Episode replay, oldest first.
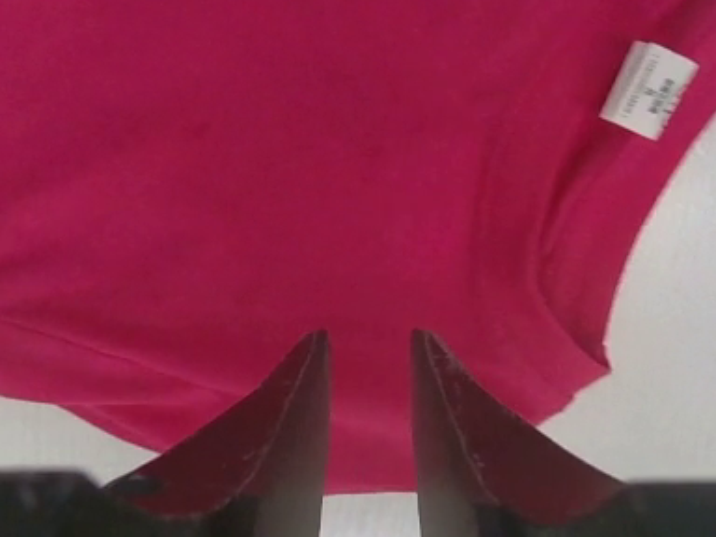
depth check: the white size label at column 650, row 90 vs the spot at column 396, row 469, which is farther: the spot at column 396, row 469
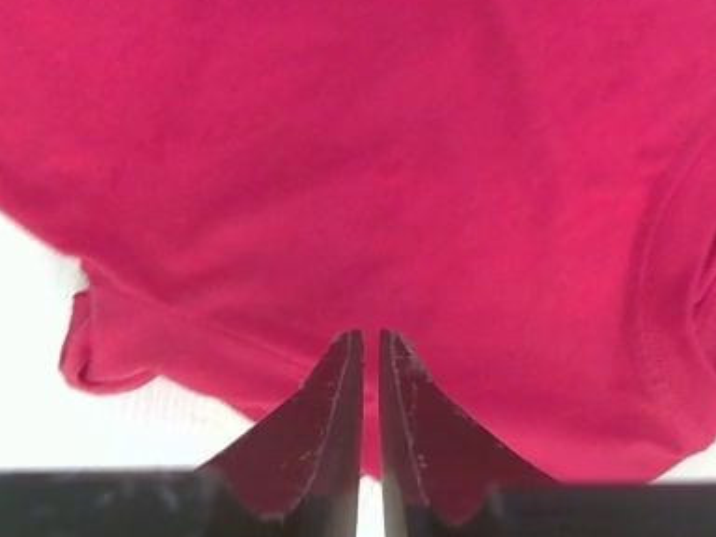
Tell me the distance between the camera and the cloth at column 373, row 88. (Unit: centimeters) 26.8 cm
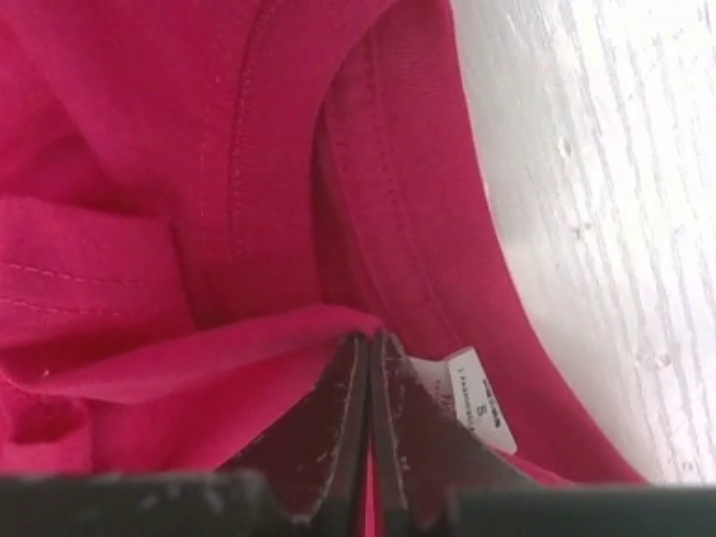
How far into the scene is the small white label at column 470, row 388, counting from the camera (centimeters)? 15.6 cm
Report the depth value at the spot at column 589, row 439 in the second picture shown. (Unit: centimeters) 28.0 cm
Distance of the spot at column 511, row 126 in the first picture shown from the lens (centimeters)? 24.4 cm
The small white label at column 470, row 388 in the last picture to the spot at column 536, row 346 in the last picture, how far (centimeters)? 2.1 cm
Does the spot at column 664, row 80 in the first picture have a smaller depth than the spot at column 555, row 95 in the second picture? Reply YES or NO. YES
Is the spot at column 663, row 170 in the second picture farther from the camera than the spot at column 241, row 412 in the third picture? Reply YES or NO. YES
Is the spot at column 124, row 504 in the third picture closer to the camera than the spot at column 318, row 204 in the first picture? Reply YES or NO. YES
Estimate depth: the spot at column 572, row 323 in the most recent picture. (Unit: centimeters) 16.5 cm
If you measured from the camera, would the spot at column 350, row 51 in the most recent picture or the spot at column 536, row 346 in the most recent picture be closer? the spot at column 350, row 51 in the most recent picture
